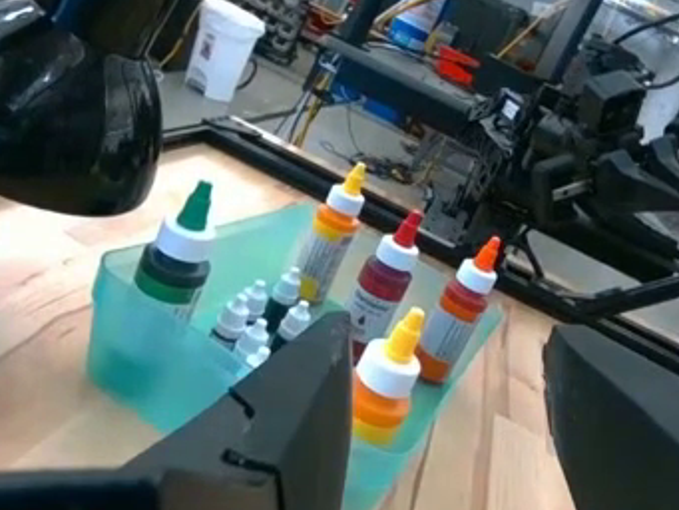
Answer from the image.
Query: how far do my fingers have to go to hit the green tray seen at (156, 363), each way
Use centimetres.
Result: left by 13.5 centimeters; down by 12.2 centimeters; forward by 19.1 centimeters
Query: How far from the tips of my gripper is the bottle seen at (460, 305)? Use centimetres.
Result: about 35.9 centimeters
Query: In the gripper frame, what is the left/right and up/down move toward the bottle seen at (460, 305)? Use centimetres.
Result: right by 3.4 centimeters; down by 15.4 centimeters
